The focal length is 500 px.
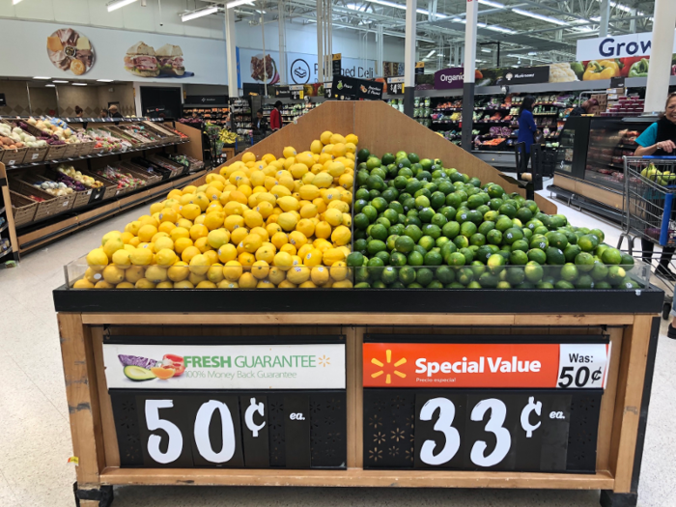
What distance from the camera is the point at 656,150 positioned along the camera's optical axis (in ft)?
13.1

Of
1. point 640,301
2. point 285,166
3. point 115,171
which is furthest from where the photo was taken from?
point 115,171

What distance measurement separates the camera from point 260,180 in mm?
2416

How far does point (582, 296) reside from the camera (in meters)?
1.68

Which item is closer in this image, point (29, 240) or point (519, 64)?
point (29, 240)

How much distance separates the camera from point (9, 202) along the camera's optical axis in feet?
16.5

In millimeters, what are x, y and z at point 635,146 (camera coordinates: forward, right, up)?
(6695, 3993, 1437)

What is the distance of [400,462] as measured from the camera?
1856 millimetres

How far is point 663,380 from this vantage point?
279 centimetres

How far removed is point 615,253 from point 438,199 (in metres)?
0.76

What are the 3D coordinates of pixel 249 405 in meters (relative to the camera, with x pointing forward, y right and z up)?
(1.82, -0.32, -0.55)

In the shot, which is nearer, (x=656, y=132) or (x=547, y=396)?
(x=547, y=396)

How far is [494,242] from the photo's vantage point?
200cm

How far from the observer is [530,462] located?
182 cm

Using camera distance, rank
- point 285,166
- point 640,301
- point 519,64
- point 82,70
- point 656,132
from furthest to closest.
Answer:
point 519,64, point 82,70, point 656,132, point 285,166, point 640,301

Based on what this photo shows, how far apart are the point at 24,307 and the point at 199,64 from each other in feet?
58.7

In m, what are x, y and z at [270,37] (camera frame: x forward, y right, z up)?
(21.97, -2.95, 9.51)

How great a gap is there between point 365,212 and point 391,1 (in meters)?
18.4

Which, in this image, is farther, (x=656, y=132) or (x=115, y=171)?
(x=115, y=171)

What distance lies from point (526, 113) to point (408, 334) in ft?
28.0

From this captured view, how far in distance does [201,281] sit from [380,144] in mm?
1706

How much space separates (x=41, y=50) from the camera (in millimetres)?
15281

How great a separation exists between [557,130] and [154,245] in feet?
42.5
